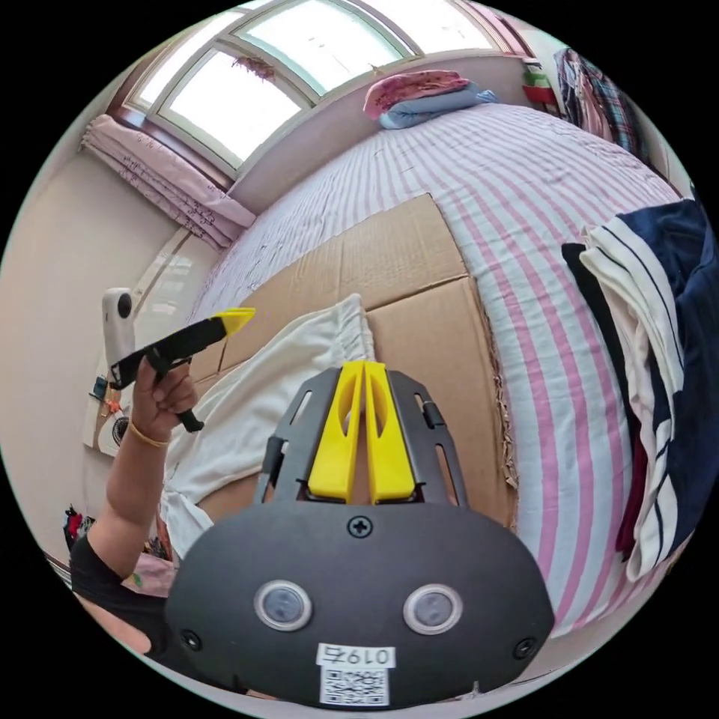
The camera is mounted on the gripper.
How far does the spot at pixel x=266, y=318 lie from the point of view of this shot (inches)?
About 19.5 inches.
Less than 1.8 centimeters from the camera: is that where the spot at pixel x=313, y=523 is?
Nope.
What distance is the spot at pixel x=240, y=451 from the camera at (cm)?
About 32.0 centimeters.
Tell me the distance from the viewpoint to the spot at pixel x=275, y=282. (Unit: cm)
About 55.1 centimeters.
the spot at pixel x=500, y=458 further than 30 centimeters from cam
Nope.
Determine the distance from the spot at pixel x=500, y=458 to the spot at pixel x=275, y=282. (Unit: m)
About 0.631 meters.
